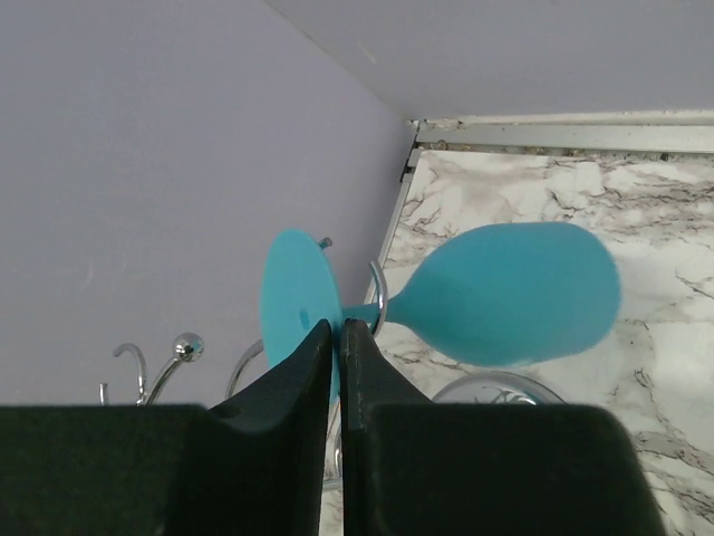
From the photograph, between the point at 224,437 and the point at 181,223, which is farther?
the point at 181,223

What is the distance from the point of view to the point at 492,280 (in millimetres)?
186

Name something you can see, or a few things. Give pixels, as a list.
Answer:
- teal wine glass (502, 296)

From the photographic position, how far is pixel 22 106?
0.871 ft

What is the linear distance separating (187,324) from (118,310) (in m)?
0.058

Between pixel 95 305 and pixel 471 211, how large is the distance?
1.063ft

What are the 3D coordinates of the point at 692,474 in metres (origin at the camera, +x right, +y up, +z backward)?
(0.207, -0.125, -0.271)

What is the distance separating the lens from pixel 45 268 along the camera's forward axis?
0.951ft

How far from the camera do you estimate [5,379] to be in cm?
28.8

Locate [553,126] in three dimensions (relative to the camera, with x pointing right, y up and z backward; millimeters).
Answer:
(171, 130, -385)

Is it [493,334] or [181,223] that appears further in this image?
[181,223]

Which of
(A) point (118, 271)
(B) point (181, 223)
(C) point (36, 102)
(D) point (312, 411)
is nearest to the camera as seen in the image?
(D) point (312, 411)

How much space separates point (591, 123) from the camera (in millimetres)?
366

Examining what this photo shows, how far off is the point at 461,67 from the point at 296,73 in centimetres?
14.7

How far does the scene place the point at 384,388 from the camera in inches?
3.39

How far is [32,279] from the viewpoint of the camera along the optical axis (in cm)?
28.7

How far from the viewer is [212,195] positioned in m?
0.363

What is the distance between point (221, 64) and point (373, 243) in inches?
9.44
